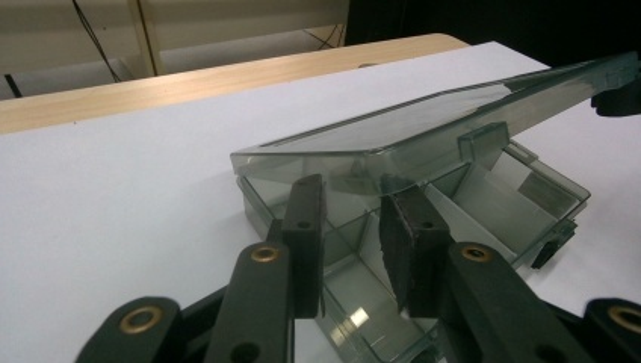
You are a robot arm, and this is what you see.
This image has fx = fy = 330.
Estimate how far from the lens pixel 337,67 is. 456 mm
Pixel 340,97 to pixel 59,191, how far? 256 mm
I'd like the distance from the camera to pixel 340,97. 351 mm
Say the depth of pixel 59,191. 215 mm
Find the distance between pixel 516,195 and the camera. 211 mm
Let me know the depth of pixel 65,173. 227 mm
